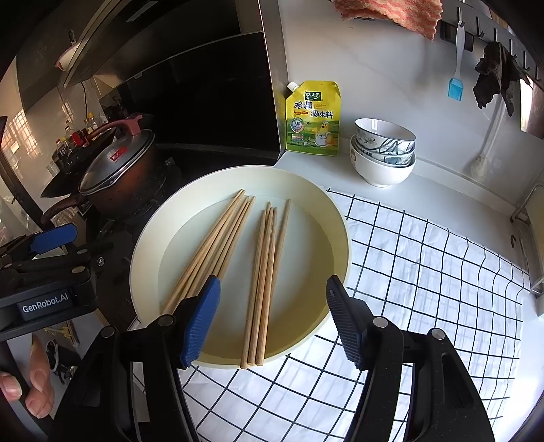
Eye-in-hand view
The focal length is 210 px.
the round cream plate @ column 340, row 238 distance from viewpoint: 9.8 in
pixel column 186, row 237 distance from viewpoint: 12.8 in
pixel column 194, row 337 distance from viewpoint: 2.9 in
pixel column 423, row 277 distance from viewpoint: 10.0 in
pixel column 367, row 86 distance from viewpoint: 12.4 in
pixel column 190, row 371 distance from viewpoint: 8.6 in
